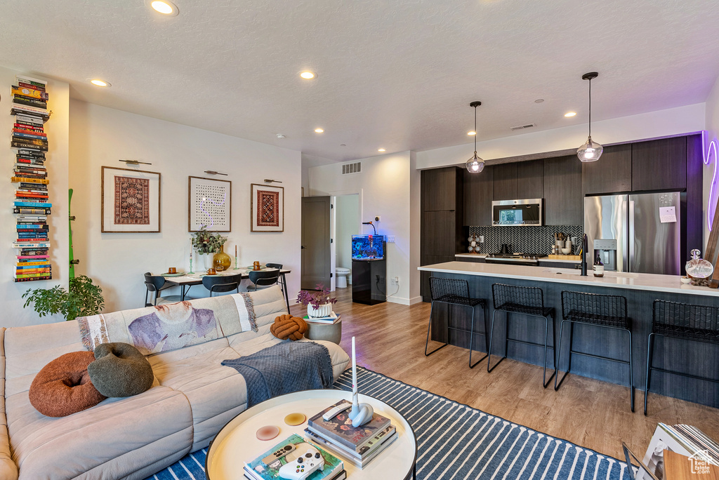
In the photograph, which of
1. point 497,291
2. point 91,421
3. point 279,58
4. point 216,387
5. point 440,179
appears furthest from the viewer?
point 440,179

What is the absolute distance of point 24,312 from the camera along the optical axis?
3152 mm

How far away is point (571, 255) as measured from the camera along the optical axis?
5.04 metres

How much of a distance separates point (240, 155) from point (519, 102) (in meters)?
3.92

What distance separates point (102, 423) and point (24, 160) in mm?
2820

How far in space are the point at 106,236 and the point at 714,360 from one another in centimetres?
587

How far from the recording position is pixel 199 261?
468cm

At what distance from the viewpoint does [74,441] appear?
1.45 metres

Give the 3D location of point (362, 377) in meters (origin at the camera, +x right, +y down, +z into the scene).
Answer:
(0.03, 1.21, 2.92)

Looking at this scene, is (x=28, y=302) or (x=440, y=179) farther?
(x=440, y=179)

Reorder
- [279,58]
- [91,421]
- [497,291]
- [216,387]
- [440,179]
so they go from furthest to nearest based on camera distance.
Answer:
1. [440,179]
2. [497,291]
3. [279,58]
4. [216,387]
5. [91,421]

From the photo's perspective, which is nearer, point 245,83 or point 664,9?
point 664,9

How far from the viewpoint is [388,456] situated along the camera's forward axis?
4.42 ft

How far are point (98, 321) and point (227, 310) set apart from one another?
859 millimetres

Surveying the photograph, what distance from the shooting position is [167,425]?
5.62 ft

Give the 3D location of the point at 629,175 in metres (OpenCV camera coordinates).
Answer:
(3.46, -0.82, 4.29)

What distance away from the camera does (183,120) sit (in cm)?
434

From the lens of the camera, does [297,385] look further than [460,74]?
No

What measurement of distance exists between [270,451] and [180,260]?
3864 millimetres

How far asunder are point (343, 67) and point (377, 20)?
693 mm

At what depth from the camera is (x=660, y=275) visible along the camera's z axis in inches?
124

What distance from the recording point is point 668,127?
388cm

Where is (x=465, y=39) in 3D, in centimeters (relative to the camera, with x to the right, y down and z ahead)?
(79, -150, 250)
